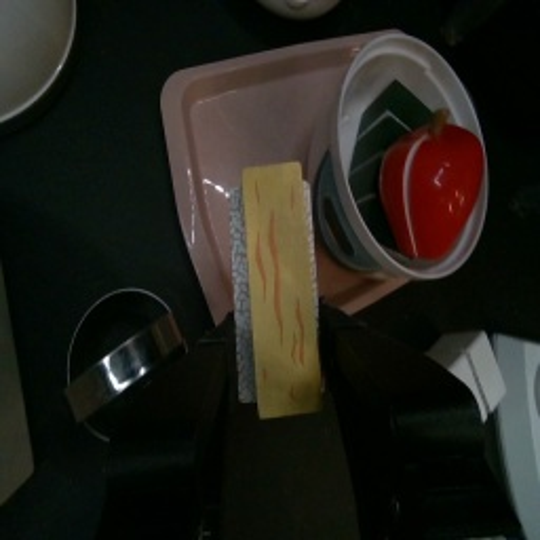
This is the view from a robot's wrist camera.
<question>Tell me by how much the pale pink plate at pixel <220, 152> is farther from the camera than the point at <62, 283>.</question>
<answer>1.8in</answer>
<question>The point at <511, 205> — depth?</question>
<answer>13.4in</answer>
<question>quick check: the point at <9, 380> or the point at <117, 486> closer to cam?</question>
<answer>the point at <117, 486></answer>
<question>Let me know the depth of the point at <311, 45>.</question>
<answer>10.8in</answer>
<question>From where the camera stands, is the point at <444, 26> or the point at <180, 66> closer?</question>
<answer>the point at <180, 66></answer>
<question>Roughly how far is the point at <62, 283> from the pale pink plate at pixel <220, 152> in the actual scene?</question>
<answer>4.8in</answer>
<question>Estimate, in the real 3D scene, the distance from the point at <511, 205> to the point at <444, 26>.</question>
<answer>6.1in</answer>
